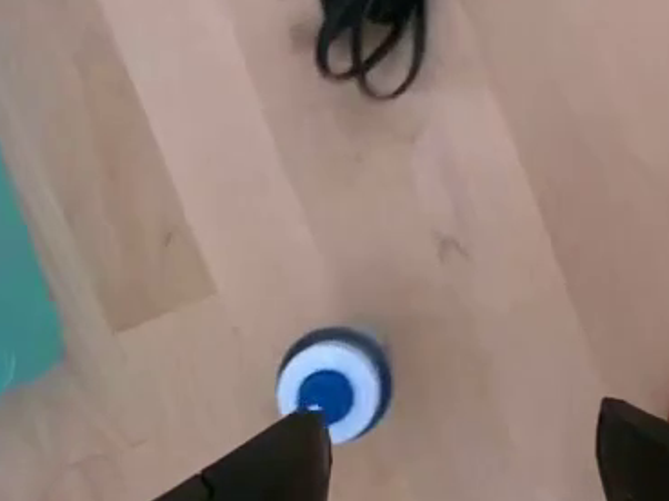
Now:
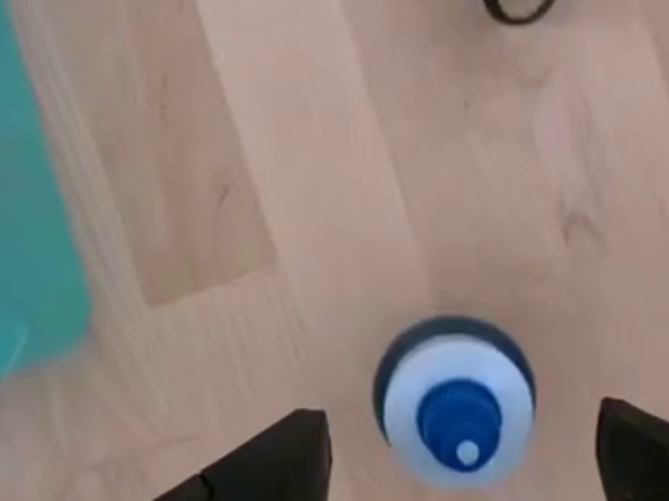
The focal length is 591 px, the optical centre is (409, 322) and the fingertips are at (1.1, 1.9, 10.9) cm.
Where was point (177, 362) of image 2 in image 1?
[139, 376]
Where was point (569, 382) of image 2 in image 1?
[451, 370]
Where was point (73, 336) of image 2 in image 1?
[52, 362]
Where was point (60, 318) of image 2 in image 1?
[41, 348]
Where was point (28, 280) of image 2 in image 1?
[15, 320]
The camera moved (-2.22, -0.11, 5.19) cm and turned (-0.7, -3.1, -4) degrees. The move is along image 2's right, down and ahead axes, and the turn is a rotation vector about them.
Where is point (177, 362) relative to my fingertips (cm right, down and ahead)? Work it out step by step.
In image 1: (139, 376)
Lens distortion: small, but the shift is too small to rely on once the turn is undone
Depth: about 19.7 cm
Right of the camera = (x - centre x) * depth / focal length = (177 - 409) * 19.7 / 591 = -7.7 cm
Down from the camera = (y - centre y) * depth / focal length = (362 - 322) * 19.7 / 591 = 1.3 cm
Offset = (right, down, depth) - fingertips = (-7.7, 1.3, 19.7) - (1.1, 1.9, 10.9) = (-8.8, -0.6, 8.8) cm
Is that point where the fingertips would close? no
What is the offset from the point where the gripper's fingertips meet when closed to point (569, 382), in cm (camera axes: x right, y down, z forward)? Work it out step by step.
In image 1: (451, 370)
Lens distortion: small
Without the rotation = (451, 370) rotated by (0.7, 3.1, 4) degrees = (480, 367)
Shift in x = 480 - 569 = -89 px
Pixels from centre = 480 - 409 = 71 px
Depth = (focal length * move right - pixels from centre * move ahead) / shift = (591 * (-2.22) - 71 * 5.19) / (-89) = (-1312.02 - 368.49) / (-89) = -1680.51 / (-89) = 18.9 cm
Right of the camera = (x - centre x) * depth / focal length = (569 - 409) * 18.9 / 591 = 5.1 cm
Down from the camera = (y - centre y) * depth / focal length = (382 - 322) * 18.9 / 591 = 1.9 cm
Offset = (right, down, depth) - fingertips = (5.1, 1.9, 18.9) - (1.1, 1.9, 10.9) = (4.0, 0.0, 8.0) cm
Is that point where the fingertips would close? no
